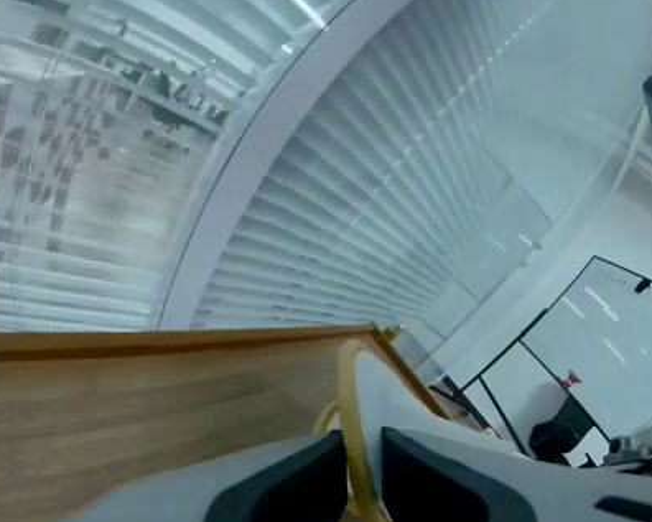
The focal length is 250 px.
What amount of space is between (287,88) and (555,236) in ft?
4.994

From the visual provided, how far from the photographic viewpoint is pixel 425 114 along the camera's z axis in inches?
11.50

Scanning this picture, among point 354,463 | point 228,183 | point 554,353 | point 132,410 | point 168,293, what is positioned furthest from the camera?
point 554,353

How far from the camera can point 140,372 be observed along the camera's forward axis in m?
0.137

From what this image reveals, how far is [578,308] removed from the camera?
1207mm

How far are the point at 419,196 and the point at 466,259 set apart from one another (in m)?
0.361

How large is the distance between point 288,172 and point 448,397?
7.337ft

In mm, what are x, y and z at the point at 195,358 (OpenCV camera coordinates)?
(-103, 71, 173)

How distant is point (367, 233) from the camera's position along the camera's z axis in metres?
0.380

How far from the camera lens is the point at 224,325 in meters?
0.345

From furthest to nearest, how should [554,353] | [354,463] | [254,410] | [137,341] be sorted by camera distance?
[554,353] > [254,410] > [137,341] > [354,463]

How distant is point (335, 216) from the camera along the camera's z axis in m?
0.330

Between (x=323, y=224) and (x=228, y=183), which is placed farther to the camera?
(x=323, y=224)

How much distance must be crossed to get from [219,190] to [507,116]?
473 millimetres

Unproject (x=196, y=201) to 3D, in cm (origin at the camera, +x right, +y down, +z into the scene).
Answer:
(-12.2, -5.9, 22.8)

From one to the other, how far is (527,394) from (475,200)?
221.7 cm

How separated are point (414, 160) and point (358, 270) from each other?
19.7 centimetres

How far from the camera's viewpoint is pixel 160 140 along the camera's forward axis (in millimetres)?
188

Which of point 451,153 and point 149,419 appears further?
point 451,153

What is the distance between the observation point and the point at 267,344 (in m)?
0.234

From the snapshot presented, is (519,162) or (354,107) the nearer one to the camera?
(354,107)

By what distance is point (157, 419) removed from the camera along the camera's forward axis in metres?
0.121

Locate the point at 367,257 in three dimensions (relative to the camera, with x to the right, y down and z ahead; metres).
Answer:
(0.070, -0.006, 0.416)
